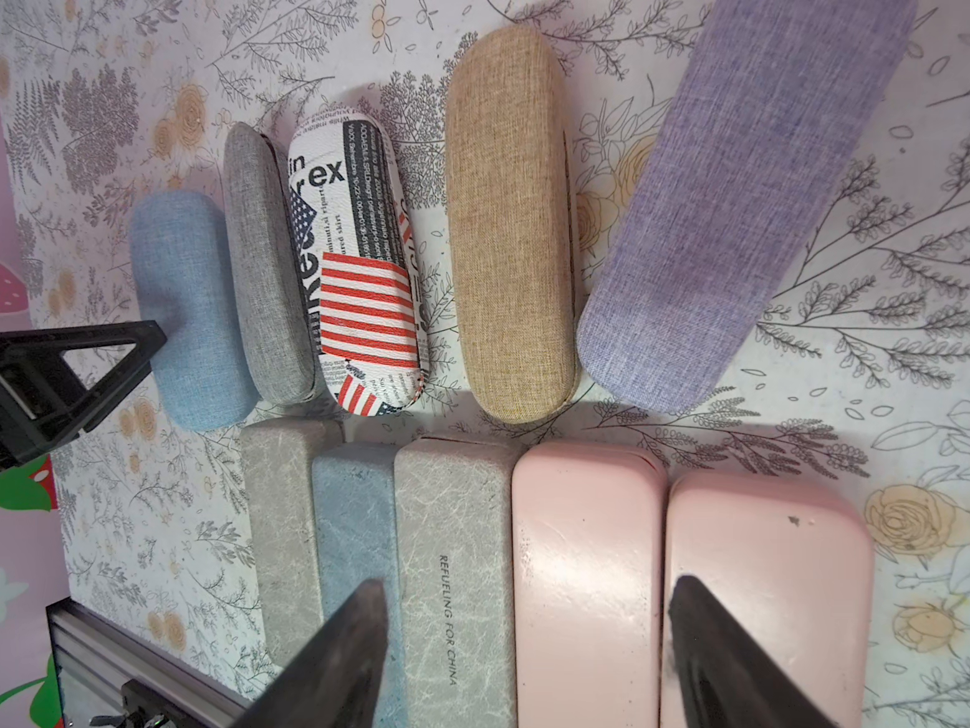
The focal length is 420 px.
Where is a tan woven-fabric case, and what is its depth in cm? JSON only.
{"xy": [506, 138], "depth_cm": 18.2}
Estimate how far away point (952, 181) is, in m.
0.151
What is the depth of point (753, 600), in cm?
16.3
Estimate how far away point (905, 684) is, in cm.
16.9
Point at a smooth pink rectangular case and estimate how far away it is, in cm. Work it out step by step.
Position in the image: (590, 492)
Edges: (514, 595), (661, 595)
Apparent size = 661 − 514 = 147 px
Actual size ≈ 6.9 cm
Distance from the camera = focal length × actual size ÷ apparent size = 420 × 6.9 ÷ 147 = 19.7 cm
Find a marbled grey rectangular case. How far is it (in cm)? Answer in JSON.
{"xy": [456, 469], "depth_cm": 20.8}
